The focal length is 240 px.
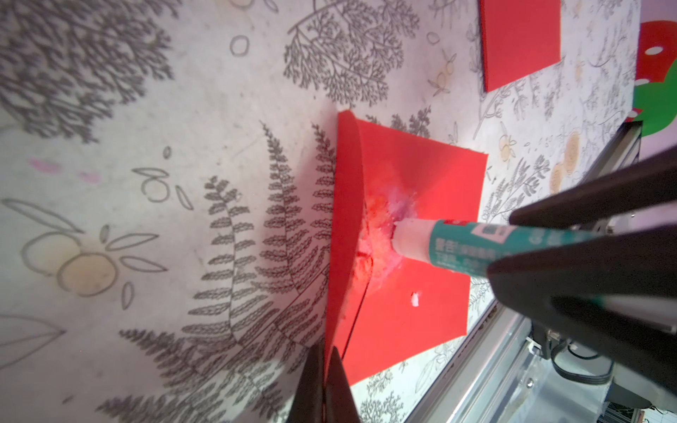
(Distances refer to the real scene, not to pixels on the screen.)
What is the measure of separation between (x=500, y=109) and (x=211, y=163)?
16.8 cm

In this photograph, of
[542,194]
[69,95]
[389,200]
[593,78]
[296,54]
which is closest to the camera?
[69,95]

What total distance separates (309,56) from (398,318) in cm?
11.2

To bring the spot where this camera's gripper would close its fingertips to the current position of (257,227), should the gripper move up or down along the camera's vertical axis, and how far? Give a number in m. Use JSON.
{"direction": "up", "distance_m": 0.048}

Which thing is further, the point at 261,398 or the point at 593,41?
the point at 593,41

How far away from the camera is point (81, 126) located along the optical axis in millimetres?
53

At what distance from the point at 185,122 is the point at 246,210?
27 millimetres

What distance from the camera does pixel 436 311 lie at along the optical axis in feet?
0.442

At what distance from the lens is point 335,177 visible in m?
0.088

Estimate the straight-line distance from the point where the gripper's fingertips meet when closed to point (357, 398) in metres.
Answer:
0.034

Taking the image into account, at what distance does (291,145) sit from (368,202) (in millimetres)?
38

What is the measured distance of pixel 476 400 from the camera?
7.10 inches

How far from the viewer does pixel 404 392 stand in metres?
0.131

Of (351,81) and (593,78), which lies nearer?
(351,81)

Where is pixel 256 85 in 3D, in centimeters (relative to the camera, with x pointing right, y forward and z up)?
(-2.2, 7.1, 3.8)

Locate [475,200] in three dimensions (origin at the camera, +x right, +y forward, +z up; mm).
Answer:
(86, 140, 10)

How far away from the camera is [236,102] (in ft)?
0.225

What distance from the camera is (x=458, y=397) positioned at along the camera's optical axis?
0.544ft

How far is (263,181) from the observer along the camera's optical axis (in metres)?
0.075

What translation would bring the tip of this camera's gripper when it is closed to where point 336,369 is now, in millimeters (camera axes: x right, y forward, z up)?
(2, -18, 4)

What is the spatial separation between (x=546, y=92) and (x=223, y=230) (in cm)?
23.9

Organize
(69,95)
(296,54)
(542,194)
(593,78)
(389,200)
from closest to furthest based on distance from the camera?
(69,95), (296,54), (389,200), (542,194), (593,78)

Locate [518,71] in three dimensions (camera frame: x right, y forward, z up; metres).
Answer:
(0.117, 0.146, 0.086)

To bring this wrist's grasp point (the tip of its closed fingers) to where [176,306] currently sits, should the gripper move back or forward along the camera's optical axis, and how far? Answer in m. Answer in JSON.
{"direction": "back", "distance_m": 0.028}

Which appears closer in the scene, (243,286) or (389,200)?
(243,286)

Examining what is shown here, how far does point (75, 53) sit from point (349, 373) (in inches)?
5.08

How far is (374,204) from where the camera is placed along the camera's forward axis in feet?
0.324
